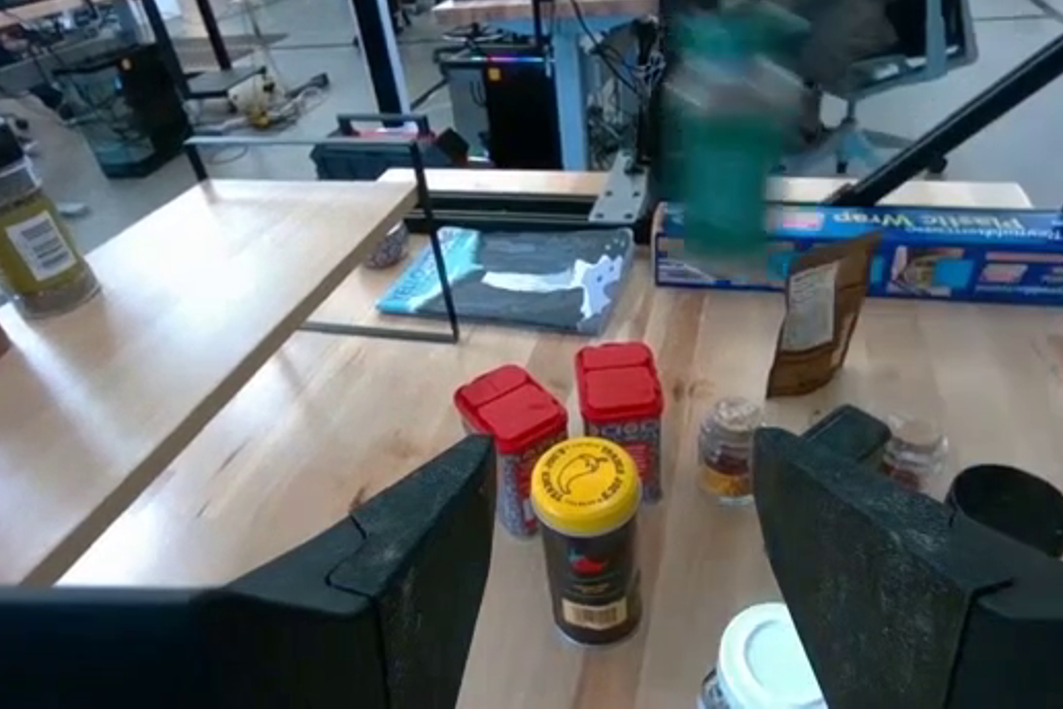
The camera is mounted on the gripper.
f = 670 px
Input: Suppose the yellow-lidded jar @ (x=586, y=475) is dragged straight away from the white-lidded jar @ (x=761, y=679). Which way does it move in the camera's view, left or right?
A) right B) left
Output: B
Input: Sweeping your eyes left to right across the picture, which one do you see second, the white-lidded jar @ (x=761, y=679) or the yellow-lidded jar @ (x=586, y=475)?
A) the white-lidded jar B) the yellow-lidded jar
Output: A
